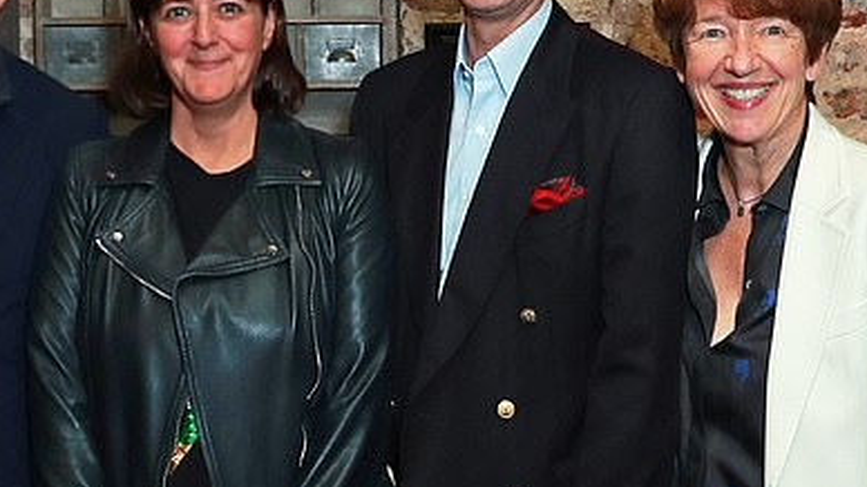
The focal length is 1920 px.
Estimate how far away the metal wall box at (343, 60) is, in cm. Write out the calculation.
Opposite edges: (296, 57), (382, 57)
Physical span ≈ 16.8 cm
Apparent span = 382 - 296 = 86 px
Depth = focal length * physical span / apparent span = 1920 * 16.8 / 86 = 375.1 cm
